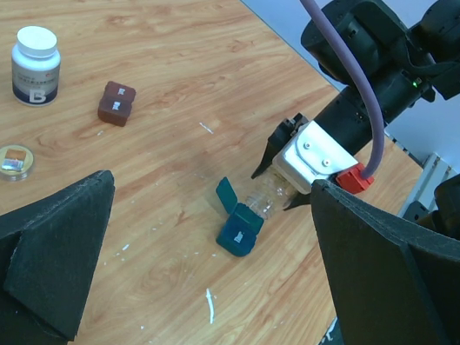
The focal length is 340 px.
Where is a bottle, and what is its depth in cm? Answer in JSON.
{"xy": [36, 56], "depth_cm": 36.4}
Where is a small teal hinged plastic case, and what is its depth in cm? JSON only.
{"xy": [236, 237], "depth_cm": 38.8}
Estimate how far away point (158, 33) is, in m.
0.613
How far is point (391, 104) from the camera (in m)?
0.314
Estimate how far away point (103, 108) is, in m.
0.428
